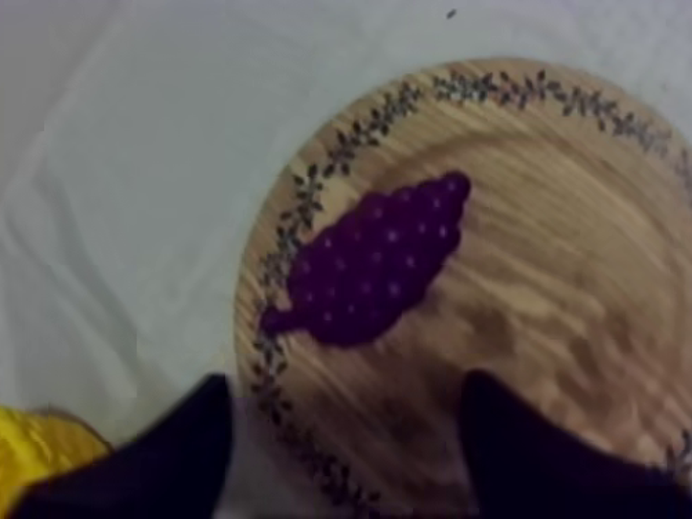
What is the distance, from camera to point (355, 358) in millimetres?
322

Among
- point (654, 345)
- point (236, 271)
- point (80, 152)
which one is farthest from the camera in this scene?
point (80, 152)

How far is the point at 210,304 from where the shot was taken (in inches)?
14.02

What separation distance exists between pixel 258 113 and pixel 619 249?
10.22 inches

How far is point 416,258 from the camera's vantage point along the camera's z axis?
319mm

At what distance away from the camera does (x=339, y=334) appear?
1.064ft

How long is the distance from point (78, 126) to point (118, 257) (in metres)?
0.133

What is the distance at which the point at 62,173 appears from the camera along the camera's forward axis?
16.02 inches

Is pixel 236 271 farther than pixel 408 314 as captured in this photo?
Yes

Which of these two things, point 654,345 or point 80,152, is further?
point 80,152

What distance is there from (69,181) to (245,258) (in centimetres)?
18.7

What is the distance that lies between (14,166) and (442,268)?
372 mm

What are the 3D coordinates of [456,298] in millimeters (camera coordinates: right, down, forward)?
(66, 23, 316)

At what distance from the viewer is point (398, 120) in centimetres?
34.0

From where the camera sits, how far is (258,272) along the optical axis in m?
0.343

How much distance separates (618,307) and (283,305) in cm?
20.7

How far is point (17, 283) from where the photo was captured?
402mm

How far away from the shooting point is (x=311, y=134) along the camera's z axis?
35.7 centimetres

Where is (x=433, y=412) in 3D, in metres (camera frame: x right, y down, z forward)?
(0.052, 0.091, 0.309)

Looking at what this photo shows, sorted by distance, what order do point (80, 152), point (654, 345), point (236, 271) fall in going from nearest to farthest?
point (654, 345) < point (236, 271) < point (80, 152)

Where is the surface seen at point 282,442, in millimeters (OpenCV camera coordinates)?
(-40, 117, 327)

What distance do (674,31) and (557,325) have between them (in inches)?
8.94

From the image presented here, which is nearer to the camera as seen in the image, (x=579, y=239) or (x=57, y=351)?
(x=579, y=239)
